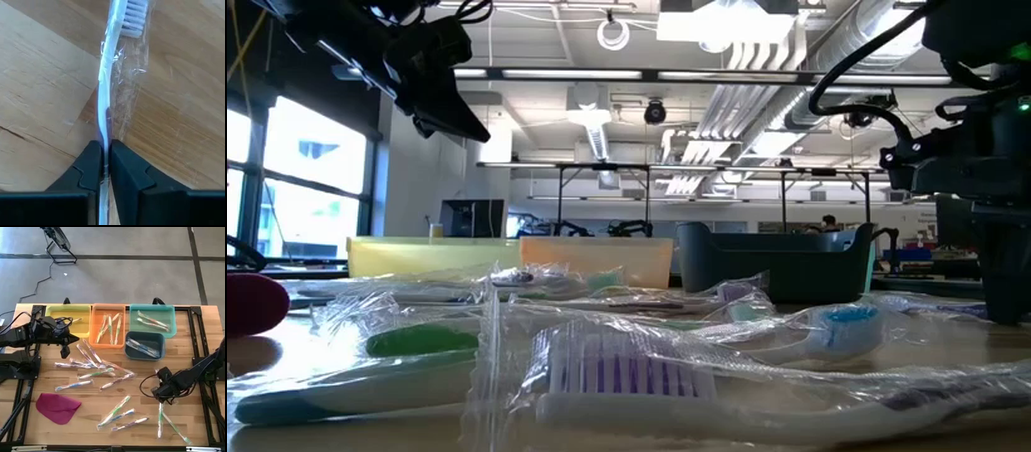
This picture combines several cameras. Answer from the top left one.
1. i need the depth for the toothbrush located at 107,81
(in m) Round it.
0.10
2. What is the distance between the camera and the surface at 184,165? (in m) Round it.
0.11
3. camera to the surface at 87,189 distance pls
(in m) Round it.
0.06
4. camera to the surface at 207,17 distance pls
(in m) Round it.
0.10
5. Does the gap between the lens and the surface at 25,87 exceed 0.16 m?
No
